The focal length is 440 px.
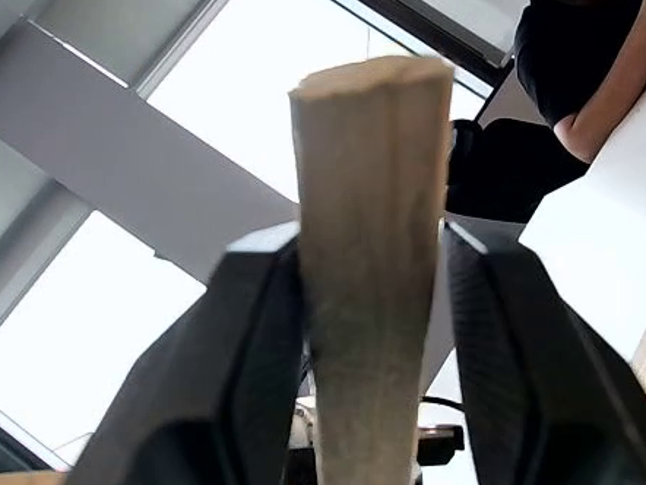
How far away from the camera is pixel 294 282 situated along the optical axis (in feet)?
0.276

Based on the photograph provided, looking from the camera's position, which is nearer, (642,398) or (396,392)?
(642,398)

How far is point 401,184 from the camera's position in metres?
0.073

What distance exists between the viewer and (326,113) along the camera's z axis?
2.73 inches

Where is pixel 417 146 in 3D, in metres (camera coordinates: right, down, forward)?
(0.015, -0.016, 0.070)

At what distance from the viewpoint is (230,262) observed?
7.9 cm

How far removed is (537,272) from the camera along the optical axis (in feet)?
0.229

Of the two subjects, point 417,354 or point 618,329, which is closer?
point 417,354

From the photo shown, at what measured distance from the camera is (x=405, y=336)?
8.8cm

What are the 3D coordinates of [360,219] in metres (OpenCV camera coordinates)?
(0.007, -0.004, 0.077)

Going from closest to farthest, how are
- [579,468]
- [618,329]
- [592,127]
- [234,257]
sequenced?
[579,468] < [234,257] < [618,329] < [592,127]

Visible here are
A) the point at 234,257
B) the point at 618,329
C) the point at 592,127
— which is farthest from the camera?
the point at 592,127

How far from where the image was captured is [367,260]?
80 millimetres

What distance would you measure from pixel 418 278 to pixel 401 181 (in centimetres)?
1.9

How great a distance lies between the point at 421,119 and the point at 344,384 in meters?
0.058

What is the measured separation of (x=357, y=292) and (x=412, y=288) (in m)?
0.010

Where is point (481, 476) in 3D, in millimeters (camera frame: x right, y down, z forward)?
(26, 39, 74)

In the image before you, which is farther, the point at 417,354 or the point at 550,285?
the point at 417,354

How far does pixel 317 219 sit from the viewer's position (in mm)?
78

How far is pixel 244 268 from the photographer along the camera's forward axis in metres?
0.077

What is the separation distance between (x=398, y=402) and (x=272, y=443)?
34 millimetres

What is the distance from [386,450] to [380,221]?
5.9cm

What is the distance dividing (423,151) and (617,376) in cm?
4.2
